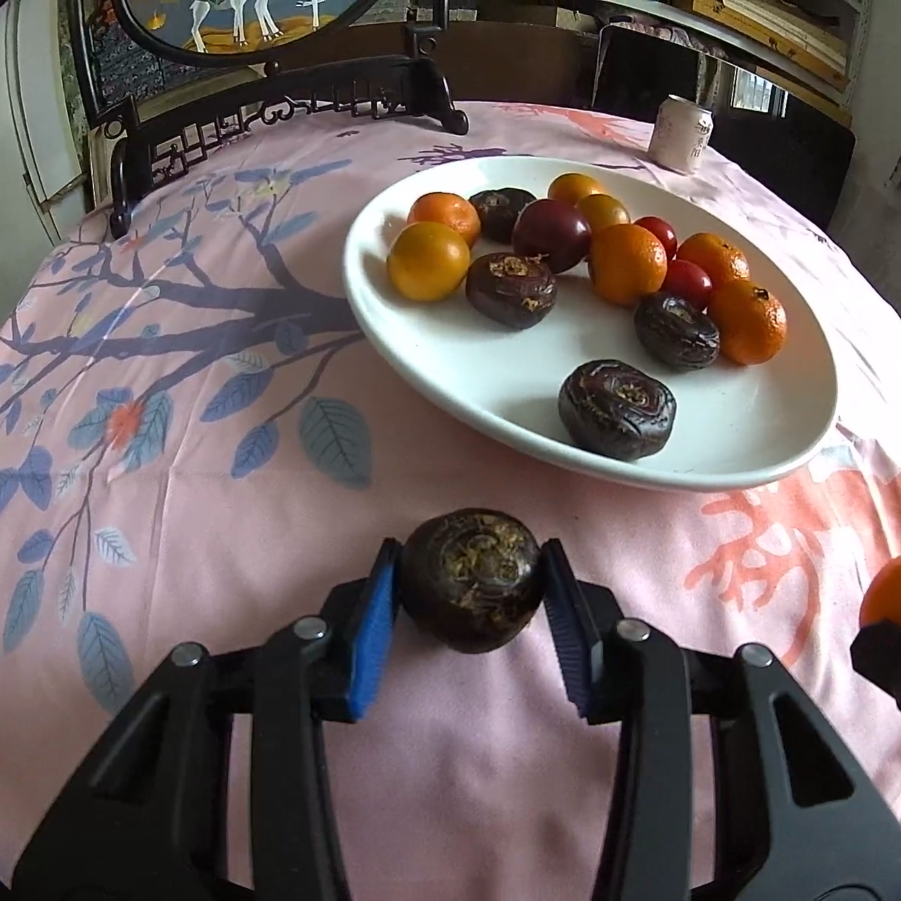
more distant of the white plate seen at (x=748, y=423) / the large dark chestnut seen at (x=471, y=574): The white plate
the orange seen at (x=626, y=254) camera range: 17.4 cm
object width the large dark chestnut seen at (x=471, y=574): 3.8 cm
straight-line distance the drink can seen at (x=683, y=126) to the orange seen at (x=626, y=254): 33.9 cm
